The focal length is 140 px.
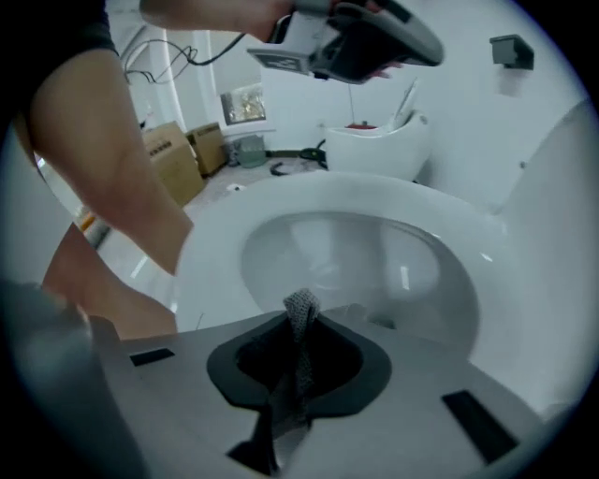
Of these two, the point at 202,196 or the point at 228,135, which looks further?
the point at 228,135

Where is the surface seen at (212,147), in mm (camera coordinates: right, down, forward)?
(-1077, -1113, 1330)

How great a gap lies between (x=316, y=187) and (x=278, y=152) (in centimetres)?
179.0

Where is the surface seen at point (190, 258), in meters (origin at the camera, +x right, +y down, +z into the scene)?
(-0.125, 0.019, 0.132)

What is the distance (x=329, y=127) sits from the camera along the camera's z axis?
1302 mm

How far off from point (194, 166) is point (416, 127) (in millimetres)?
1724

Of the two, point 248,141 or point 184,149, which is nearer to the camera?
point 184,149

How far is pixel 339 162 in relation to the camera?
872 millimetres

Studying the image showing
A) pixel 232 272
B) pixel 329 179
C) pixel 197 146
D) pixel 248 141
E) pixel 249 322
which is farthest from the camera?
pixel 248 141

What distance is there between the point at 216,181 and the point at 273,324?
66.71 inches

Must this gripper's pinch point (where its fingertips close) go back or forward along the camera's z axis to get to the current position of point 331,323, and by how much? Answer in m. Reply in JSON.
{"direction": "back", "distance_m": 0.025}

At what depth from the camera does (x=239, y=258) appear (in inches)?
5.85

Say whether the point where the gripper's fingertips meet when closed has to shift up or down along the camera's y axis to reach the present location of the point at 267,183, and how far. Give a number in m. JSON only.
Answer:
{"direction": "up", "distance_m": 0.148}

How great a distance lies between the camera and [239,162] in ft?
5.185

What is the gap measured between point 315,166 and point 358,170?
2.342 feet

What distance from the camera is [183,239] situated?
31.2 centimetres

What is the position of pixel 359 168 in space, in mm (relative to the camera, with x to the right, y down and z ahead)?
(360, -469, 826)

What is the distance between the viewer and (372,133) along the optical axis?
881 mm

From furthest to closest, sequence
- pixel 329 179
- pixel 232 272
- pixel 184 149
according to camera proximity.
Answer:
pixel 184 149 → pixel 329 179 → pixel 232 272

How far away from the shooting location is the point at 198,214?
961mm

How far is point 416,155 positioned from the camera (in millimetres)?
631

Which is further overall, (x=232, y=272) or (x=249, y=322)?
(x=232, y=272)

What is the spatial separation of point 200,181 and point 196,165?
0.165 meters

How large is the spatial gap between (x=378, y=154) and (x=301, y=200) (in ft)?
2.628

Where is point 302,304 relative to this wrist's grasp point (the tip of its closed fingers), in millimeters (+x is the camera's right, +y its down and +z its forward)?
(6, -8, -11)

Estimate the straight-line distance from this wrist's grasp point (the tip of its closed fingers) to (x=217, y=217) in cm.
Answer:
15.5

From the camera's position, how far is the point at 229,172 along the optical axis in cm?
146.1
